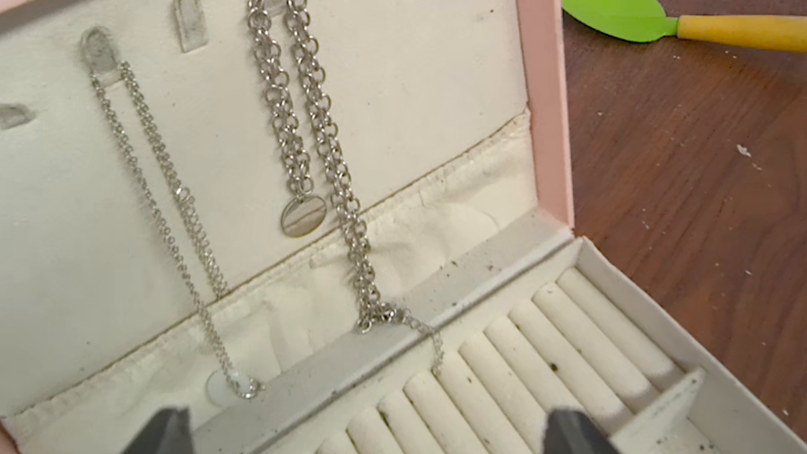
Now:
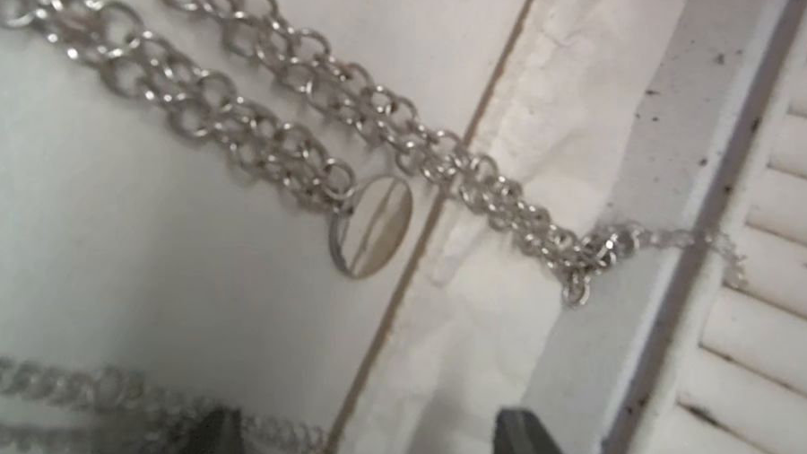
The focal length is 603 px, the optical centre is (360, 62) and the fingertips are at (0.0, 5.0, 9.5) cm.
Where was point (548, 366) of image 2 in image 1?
[329, 350]
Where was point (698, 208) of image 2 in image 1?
[439, 322]
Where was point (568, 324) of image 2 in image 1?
[350, 338]
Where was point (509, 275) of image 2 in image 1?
[341, 291]
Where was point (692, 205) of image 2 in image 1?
[438, 319]
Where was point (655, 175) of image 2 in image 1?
[431, 298]
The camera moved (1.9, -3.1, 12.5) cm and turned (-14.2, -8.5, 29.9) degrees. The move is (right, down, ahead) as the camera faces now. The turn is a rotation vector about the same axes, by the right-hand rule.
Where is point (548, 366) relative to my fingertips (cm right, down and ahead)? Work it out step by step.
Match in image 1: (329, 350)
Lens distortion: small
With the camera's turn undone = (329, 350) rotated by (14.2, 8.5, -29.9) degrees = (517, 149)
Parallax in y = 149 - 366 = -217 px
Pixels from centre = 149 - 62 = 87 px
Depth = (focal length · move down - pixels from centre · move ahead) / parallax = (603 · (-3.1) - 87 · 12.5) / (-217) = (-1869.3 - 1087.5) / (-217) = -2956.8 / (-217) = 13.6 cm
Right of the camera ≈ 4.2 cm
Down from the camera ≈ 6.4 cm
Offset = (right, down, depth) - fingertips = (4.2, 6.4, 13.6) - (0.0, 5.0, 9.5) = (4.2, 1.4, 4.1) cm
Is that point where the fingertips would close? no
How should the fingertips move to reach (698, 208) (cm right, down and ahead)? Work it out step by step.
Match in image 1: (439, 322)
Lens distortion: small, but non-square pixels can throw off triangulation
Depth ≈ 13.2 cm
Right of the camera ≈ 7.4 cm
Down from the camera ≈ 3.0 cm
Offset = (right, down, depth) - fingertips = (7.4, 3.0, 13.2) - (0.0, 5.0, 9.5) = (7.4, -2.0, 3.7) cm
Is that point where the fingertips would close? no
